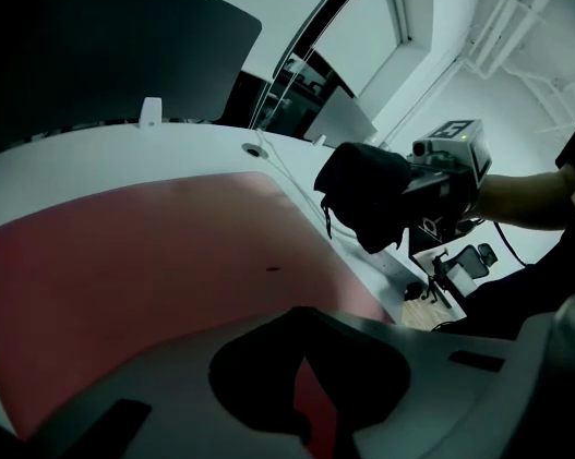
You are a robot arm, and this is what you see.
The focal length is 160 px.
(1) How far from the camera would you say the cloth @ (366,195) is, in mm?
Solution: It's about 142 mm away.
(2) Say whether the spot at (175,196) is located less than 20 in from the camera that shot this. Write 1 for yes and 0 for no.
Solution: 1
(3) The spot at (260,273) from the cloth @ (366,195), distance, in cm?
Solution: About 13.6 cm apart.
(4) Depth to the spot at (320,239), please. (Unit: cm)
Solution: 26.7 cm from the camera.
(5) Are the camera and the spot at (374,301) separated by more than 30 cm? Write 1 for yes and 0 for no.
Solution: 0
